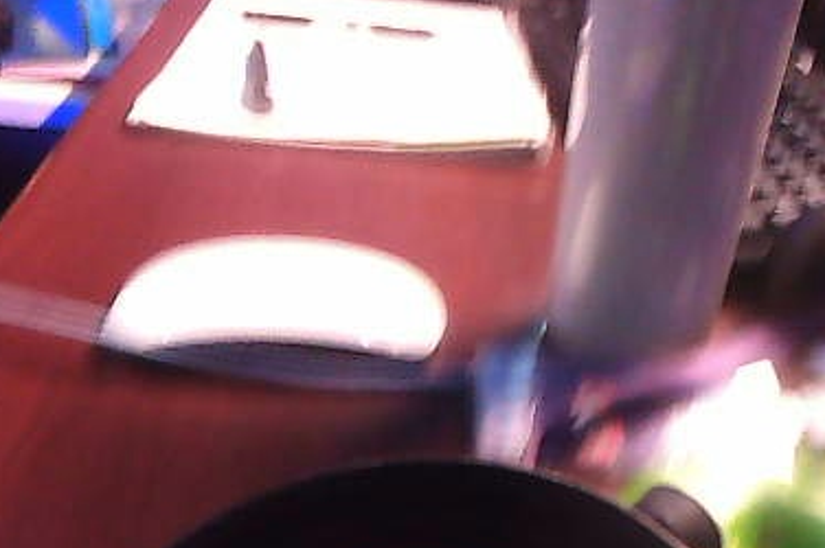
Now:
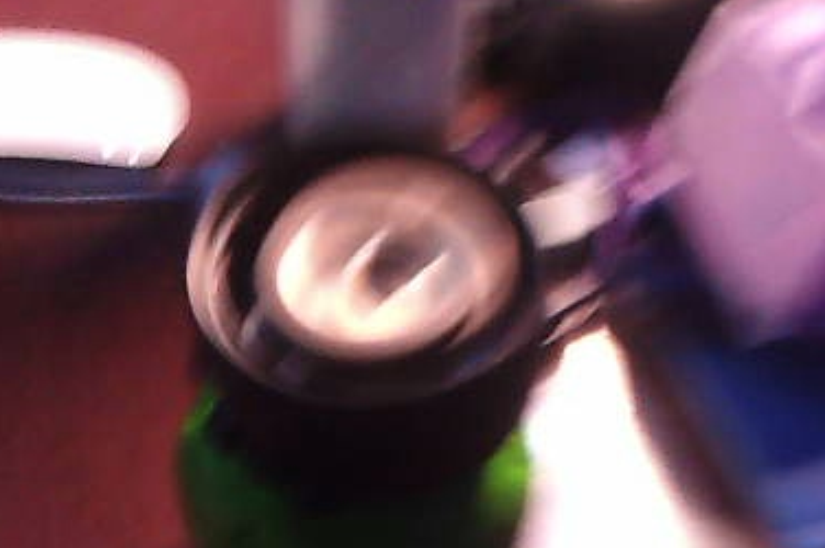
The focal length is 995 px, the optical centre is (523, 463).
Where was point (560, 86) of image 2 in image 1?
[819, 297]
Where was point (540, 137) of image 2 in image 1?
[796, 343]
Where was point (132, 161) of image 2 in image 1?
[405, 351]
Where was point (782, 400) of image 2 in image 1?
out of view
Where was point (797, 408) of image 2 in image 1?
out of view
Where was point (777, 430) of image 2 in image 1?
out of view
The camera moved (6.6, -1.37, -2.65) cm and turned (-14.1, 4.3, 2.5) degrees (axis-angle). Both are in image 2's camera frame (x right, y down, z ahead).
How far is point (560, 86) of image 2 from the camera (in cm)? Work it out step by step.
Same point in image 1: (819, 297)
Lens distortion: small
Corrected for the turn = (819, 297) rotated by (14.1, -4.3, -2.5) degrees = (745, 23)
Shift in x = 745 - 560 = 185 px
Pixels from centre = 745 - 523 = 222 px
Depth = (focal length * move right - pixels from centre * move ahead) / shift = (995 * 6.6 - 222 * (-2.65)) / 185 = (6567 - (-588.3)) / 185 = 7155.3 / 185 = 38.7 cm
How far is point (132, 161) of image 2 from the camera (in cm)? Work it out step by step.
Same point in image 1: (405, 351)
Lens distortion: small
Corrected for the turn = (405, 351) rotated by (14.1, -4.3, -2.5) degrees = (308, 95)
Shift in x = 308 - 132 = 176 px
Pixels from centre = 308 - 523 = -215 px
Depth = (focal length * move right - pixels from centre * move ahead) / shift = (995 * 6.6 - (-215) * (-2.65)) / 176 = (6567 - 569.75) / 176 = 5997.25 / 176 = 34.1 cm
